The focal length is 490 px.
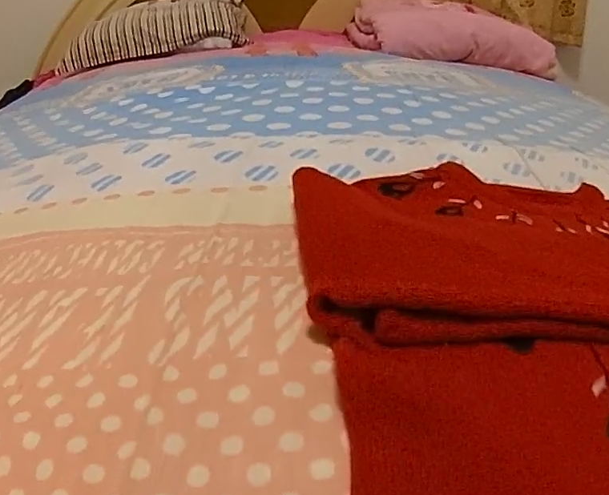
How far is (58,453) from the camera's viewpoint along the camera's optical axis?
182 millimetres

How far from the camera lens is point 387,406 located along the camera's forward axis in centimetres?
18.9

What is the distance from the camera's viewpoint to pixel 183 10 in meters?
1.463

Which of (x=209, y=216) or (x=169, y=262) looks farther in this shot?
(x=209, y=216)

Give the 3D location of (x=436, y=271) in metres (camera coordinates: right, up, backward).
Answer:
(0.069, -0.011, -0.255)

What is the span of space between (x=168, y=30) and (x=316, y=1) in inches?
21.22

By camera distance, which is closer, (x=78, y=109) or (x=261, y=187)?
(x=261, y=187)

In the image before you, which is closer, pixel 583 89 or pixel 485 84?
pixel 485 84

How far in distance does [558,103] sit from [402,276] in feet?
2.853

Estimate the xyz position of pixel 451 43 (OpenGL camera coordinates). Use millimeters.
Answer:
(377, 583, -1239)

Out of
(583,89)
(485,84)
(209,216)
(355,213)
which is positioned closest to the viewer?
(355,213)

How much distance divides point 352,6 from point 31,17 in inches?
49.38

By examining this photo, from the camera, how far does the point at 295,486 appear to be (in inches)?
6.60

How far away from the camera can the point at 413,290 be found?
0.777 feet

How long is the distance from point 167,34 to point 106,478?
5.035 ft

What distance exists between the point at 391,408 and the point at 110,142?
508 millimetres

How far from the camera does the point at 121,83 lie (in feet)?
3.457

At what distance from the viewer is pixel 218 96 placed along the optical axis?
0.774 meters

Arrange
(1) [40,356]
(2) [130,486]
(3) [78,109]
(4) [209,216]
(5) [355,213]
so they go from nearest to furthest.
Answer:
(2) [130,486]
(1) [40,356]
(5) [355,213]
(4) [209,216]
(3) [78,109]

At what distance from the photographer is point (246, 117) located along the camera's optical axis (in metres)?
0.652

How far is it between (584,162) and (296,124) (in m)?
0.356

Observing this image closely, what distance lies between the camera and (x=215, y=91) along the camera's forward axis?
0.804 metres

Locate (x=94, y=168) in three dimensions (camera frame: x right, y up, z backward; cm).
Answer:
(-22.0, 9.4, -48.8)
